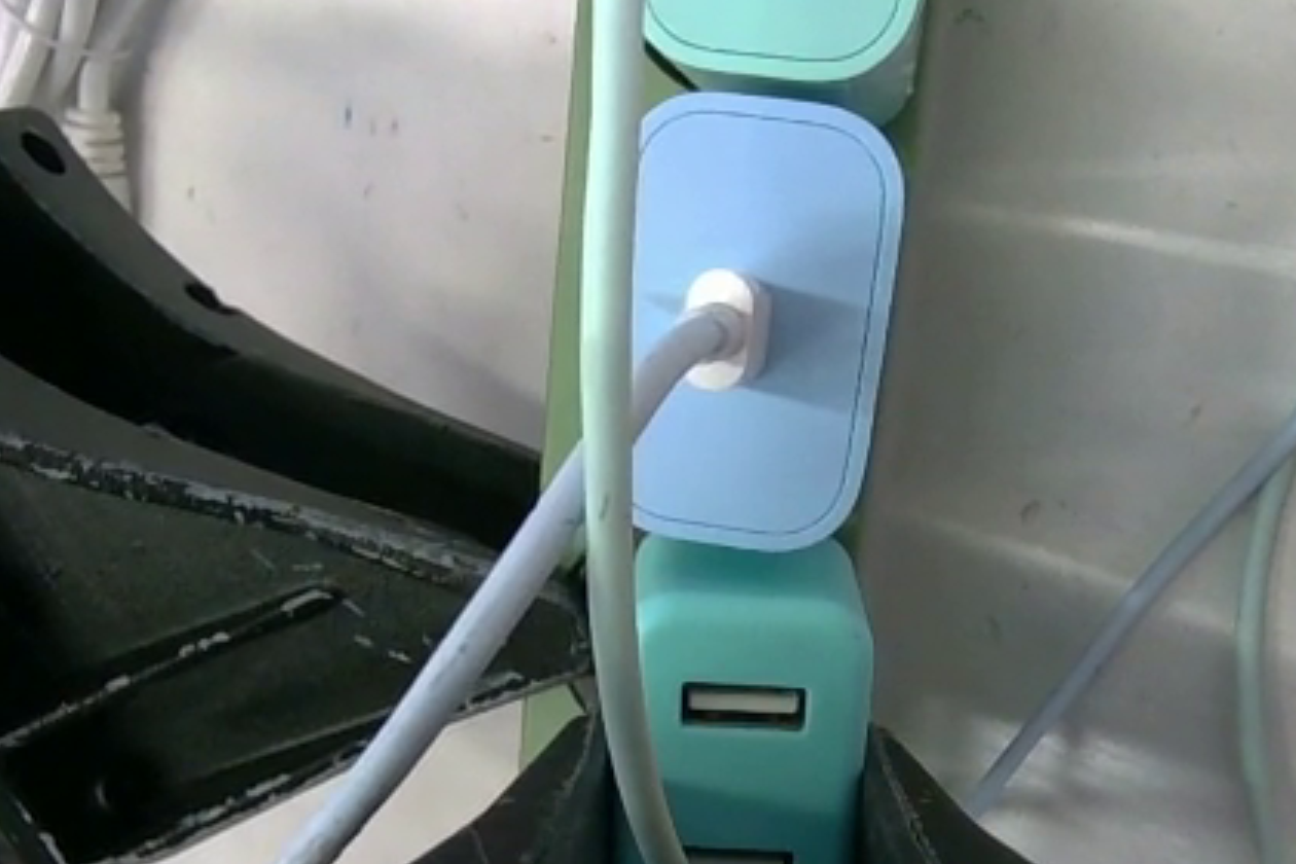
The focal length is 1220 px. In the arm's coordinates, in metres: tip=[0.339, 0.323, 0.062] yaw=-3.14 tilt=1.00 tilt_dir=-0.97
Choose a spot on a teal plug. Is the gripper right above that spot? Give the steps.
Teal plug: pixel (757, 637)
Where the gripper would land: (965, 695)
Error right in the image ≈ 0.016 m (measured parallel to the ground, though from here the point appears left of the landing spot)
Error up in the image ≈ 0.018 m
Image right, in the arm's axes = (cos(yaw), sin(yaw)) = (cos(-3.14), sin(-3.14)) = (-1.000, -0.002)
Image up, in the arm's axes = (-sin(yaw), cos(yaw)) = (0.002, -1.000)
Move = error right · image right + error up · image up = 0.016 · (-1.000, -0.002) + 0.018 · (0.002, -1.000) = (-0.016, -0.018) m
New position = tip + move = (0.339, 0.323) + (-0.016, -0.018) = (0.323, 0.305) m
Distance to move = √((-0.016)² + (-0.018)²) = 0.024 m
Lined up (within 0.02 m)? 0.024 ≥ 0.02, so no
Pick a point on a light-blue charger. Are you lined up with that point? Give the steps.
Light-blue charger: pixel (769, 189)
Where the gripper would land: (965, 695)
Error right in the image ≈ 0.016 m (measured parallel to the ground, though from here the point appears left of the landing spot)
Error up in the image ≈ 0.063 m
Image right, in the arm's axes = (cos(yaw), sin(yaw)) = (cos(-3.14), sin(-3.14)) = (-1.000, -0.002)
Image up, in the arm's axes = (-sin(yaw), cos(yaw)) = (0.002, -1.000)
Move = error right · image right + error up · image up = 0.016 · (-1.000, -0.002) + 0.063 · (0.002, -1.000) = (-0.016, -0.063) m
New position = tip + move = (0.339, 0.323) + (-0.016, -0.063) = (0.323, 0.260) m
Distance to move = √((-0.016)² + (-0.063)²) = 0.065 m
Lined up (within 0.02 m)? 0.065 ≥ 0.02, so no
